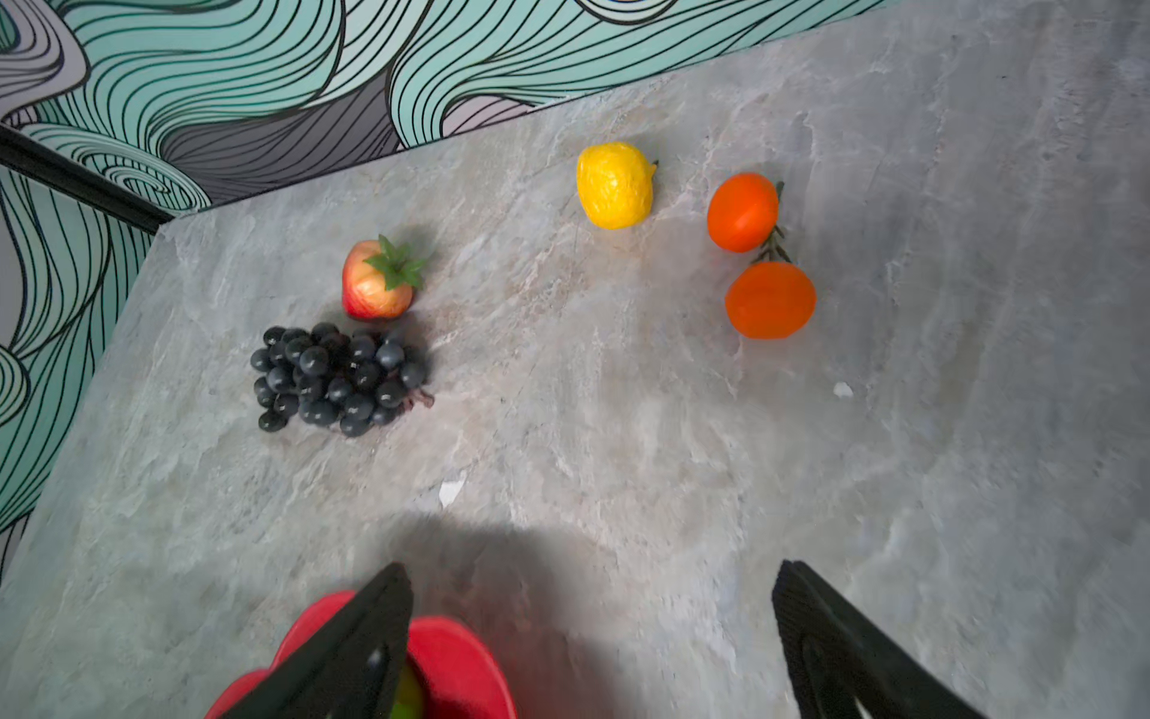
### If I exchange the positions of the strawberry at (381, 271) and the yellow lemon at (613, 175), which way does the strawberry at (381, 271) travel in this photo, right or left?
Right.

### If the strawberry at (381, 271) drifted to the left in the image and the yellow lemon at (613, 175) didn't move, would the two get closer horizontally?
No.

